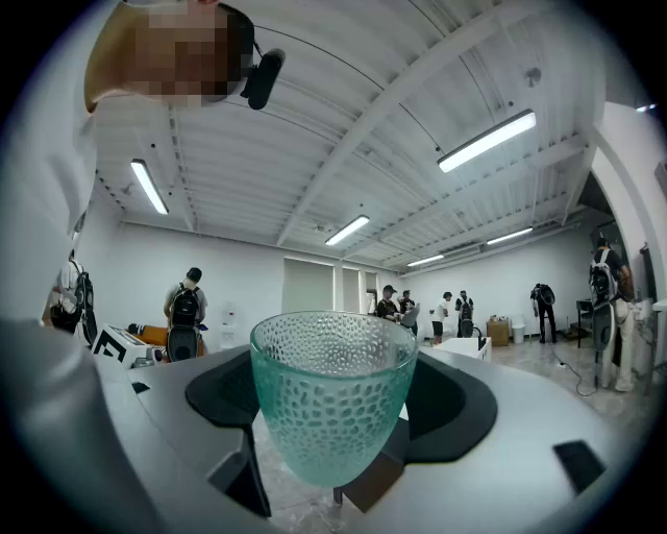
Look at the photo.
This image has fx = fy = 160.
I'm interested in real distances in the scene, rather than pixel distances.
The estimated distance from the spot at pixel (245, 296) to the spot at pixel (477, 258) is 5.94 m.
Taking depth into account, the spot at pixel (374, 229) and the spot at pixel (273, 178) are 2.28 m apart.
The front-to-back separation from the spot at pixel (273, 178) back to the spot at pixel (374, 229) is 1.43 m.
